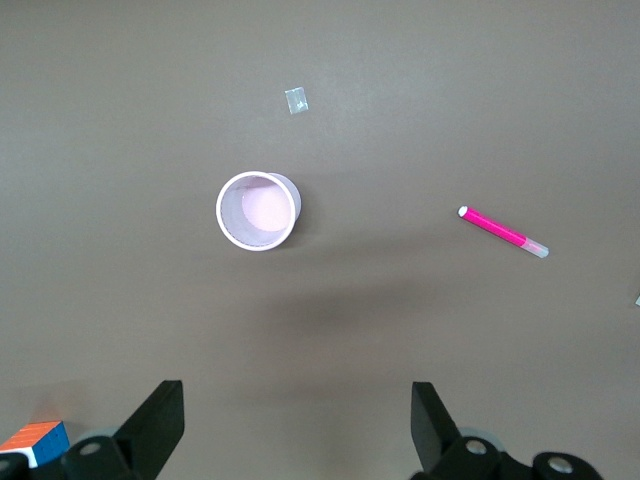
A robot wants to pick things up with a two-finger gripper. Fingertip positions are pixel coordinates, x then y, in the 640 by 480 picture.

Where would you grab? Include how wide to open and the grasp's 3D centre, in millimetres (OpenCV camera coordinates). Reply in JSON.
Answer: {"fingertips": [[279, 247], [283, 172]], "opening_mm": 90, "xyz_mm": [-50, -41, 464]}

